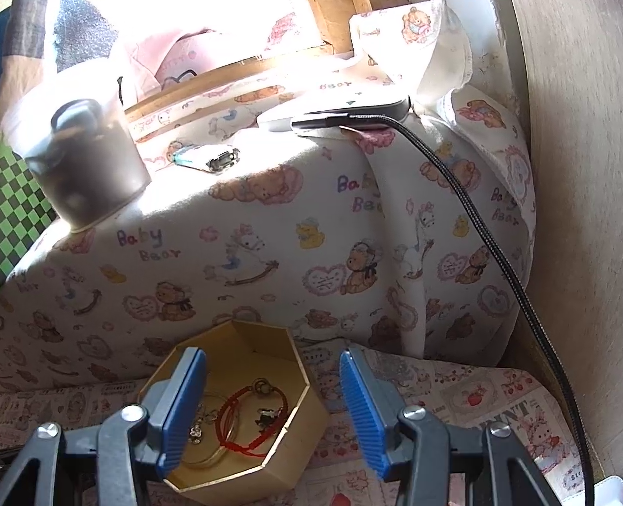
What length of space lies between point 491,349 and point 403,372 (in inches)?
4.61

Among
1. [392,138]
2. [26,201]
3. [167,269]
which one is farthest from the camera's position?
[26,201]

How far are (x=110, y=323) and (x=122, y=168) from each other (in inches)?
4.65

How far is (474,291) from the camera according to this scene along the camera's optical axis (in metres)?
0.23

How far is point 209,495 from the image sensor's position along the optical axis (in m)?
0.11

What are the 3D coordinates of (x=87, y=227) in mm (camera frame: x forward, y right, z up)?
(164, -148, 20)

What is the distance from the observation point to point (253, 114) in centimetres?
23.2

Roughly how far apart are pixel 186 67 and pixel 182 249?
0.24 m

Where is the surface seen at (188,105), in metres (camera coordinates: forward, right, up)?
(0.225, -0.101, 0.129)

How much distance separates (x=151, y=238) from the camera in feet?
0.52

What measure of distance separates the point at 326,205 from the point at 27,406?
394 millimetres

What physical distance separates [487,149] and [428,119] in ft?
0.13

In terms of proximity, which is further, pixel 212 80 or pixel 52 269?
pixel 212 80

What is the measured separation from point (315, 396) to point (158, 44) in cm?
36.1

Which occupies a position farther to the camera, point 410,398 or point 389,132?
point 410,398

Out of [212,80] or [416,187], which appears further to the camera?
[212,80]

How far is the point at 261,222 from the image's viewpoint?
0.16 metres

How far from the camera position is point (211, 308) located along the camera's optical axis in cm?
20.3

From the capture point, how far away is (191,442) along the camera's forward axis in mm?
169

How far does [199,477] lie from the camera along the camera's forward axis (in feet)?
0.48

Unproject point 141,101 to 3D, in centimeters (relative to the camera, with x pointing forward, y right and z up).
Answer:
(25.8, -17.3, 16.6)

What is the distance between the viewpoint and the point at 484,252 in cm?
21.1

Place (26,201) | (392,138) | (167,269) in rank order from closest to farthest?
1. (392,138)
2. (167,269)
3. (26,201)
